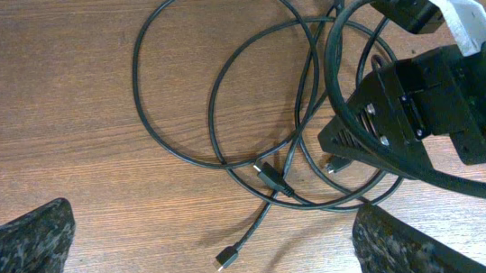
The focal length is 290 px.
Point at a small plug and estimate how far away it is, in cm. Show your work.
Position in the image: (268, 173)
Endpoints: (256, 161), (290, 196)
Size in pixels = sqrt((290 - 256)**2 + (196 - 161)**2) = 49 px
Actual size ~ 5.2 cm
Depth = focal length * actual size / size in pixels = 290 * 5.2 / 49 = 30.8 cm
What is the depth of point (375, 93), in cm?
17.6
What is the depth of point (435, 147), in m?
0.333
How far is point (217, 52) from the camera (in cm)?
34.7
